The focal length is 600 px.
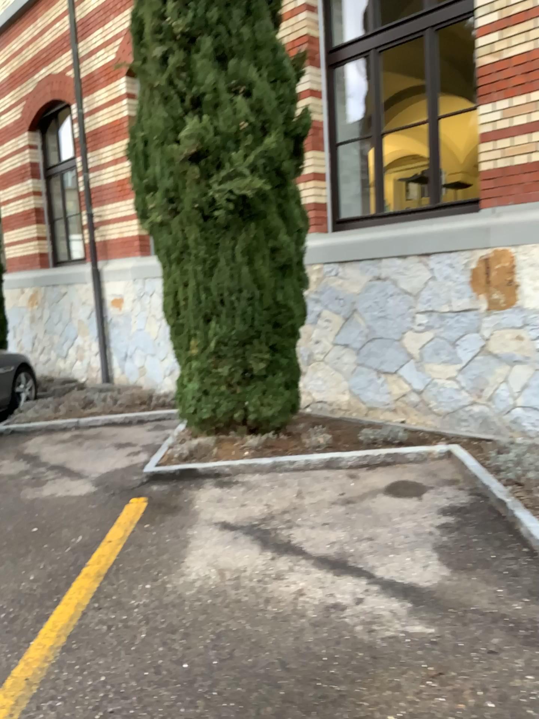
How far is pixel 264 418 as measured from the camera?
486cm

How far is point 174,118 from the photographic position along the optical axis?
4500mm

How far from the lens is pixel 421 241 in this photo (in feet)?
16.3

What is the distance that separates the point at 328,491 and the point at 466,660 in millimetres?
1887

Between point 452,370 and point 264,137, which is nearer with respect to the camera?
point 264,137

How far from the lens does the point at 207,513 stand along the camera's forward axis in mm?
3801

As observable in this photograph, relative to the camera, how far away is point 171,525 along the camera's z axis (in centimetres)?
366

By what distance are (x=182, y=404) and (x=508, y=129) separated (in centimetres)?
326

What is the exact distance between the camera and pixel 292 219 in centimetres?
478

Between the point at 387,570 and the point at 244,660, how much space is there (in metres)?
0.90

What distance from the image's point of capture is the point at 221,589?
2830 millimetres

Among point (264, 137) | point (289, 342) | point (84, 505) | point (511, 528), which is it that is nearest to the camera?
point (511, 528)

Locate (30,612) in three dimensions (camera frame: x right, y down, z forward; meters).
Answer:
(-1.10, 1.21, 2.80)

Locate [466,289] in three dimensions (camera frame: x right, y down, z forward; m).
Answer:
(1.56, -0.49, 4.75)

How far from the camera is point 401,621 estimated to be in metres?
2.44

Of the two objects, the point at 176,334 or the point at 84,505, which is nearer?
the point at 84,505

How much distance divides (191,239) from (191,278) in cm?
30

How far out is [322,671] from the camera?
2.17 metres

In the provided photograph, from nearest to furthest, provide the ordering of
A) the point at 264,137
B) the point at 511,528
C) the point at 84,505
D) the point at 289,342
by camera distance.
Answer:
the point at 511,528
the point at 84,505
the point at 264,137
the point at 289,342

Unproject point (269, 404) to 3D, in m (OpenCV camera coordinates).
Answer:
(0.01, 0.42, 4.82)

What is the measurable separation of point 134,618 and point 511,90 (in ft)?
14.0

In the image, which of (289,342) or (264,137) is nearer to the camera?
(264,137)

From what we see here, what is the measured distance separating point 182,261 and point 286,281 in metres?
0.83
